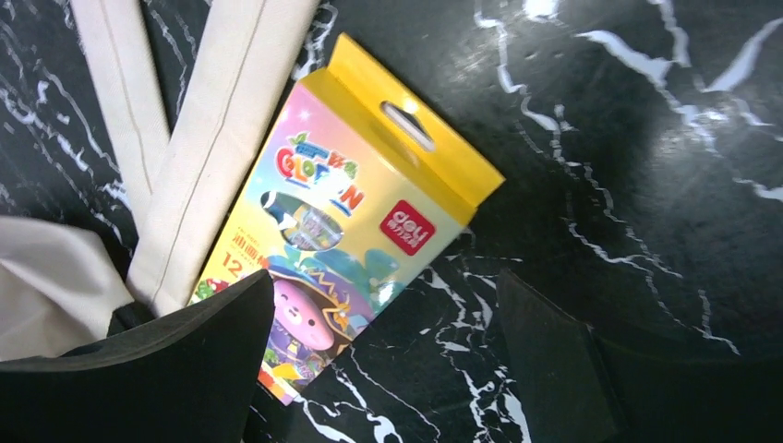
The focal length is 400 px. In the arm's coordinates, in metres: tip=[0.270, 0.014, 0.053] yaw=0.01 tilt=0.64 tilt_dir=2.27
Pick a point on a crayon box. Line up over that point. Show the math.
Crayon box: pixel (351, 212)
Going straight down, the gripper lands at: (394, 249)
Offset right in the picture ~ -0.020 m
Offset up in the picture ~ 0.013 m
Picture right, in the arm's axes = (cos(yaw), sin(yaw)) = (cos(0.01), sin(0.01)) = (1.000, 0.010)
Picture up, in the arm's axes = (-sin(yaw), cos(yaw)) = (-0.010, 1.000)
Move = offset right * picture right + offset up * picture up = -0.020 * (1.000, 0.010) + 0.013 * (-0.010, 1.000) = (-0.020, 0.013) m
New position = tip + move = (0.270, 0.014) + (-0.020, 0.013) = (0.250, 0.027) m
Distance to move = sqrt((-0.020)**2 + 0.013**2) = 0.024 m
Lined up to begin with (within 0.02 m)? 0.024 >= 0.02, so no
